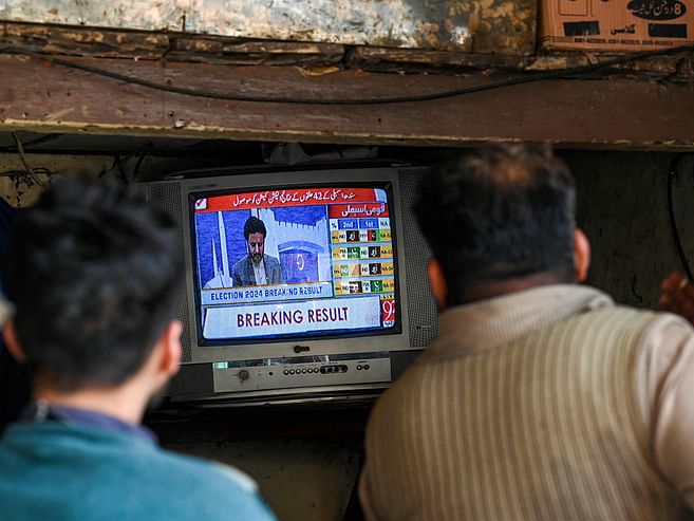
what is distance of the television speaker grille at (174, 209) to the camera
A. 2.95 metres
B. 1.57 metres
A

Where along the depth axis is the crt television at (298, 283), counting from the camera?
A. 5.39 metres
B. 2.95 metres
B

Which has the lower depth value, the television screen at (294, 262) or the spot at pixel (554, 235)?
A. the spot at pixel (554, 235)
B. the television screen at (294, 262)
A

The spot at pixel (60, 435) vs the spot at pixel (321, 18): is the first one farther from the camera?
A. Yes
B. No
B

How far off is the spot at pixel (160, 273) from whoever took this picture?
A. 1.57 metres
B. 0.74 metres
A

